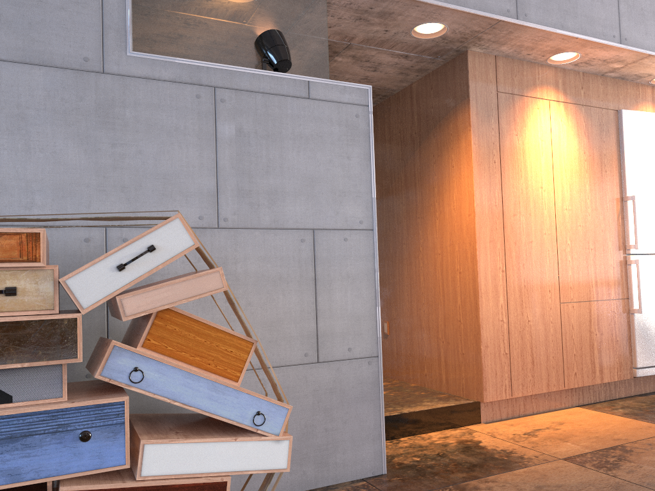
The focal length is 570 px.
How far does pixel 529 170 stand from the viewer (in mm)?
4349

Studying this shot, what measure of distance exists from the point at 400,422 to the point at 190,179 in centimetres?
212

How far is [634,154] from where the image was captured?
4.84m

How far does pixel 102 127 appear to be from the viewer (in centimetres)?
253

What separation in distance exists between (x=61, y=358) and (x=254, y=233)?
49.2 inches

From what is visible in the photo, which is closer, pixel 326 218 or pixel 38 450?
pixel 38 450

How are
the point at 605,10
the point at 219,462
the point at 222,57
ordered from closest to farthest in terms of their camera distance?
the point at 219,462 < the point at 222,57 < the point at 605,10

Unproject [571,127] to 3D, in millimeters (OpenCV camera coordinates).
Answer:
(1778, -1055, 4582)

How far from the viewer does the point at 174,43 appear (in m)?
2.81

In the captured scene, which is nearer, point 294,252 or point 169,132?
point 169,132

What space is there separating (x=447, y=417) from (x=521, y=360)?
29.1 inches

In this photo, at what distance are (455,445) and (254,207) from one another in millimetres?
1967

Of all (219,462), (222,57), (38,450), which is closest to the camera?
(38,450)

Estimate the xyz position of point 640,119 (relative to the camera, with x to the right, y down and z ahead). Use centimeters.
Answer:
(249, -120, 489)

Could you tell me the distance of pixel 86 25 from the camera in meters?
2.53

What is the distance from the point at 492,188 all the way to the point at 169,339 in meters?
2.88

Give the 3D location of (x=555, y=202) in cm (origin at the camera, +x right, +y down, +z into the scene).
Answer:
(160, -43, 445)

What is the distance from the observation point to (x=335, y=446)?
2.96 metres

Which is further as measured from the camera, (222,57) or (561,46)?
(561,46)

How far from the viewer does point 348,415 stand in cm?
300

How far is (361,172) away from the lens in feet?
10.2

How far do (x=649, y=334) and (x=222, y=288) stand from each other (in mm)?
4140

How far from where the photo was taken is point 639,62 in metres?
4.51
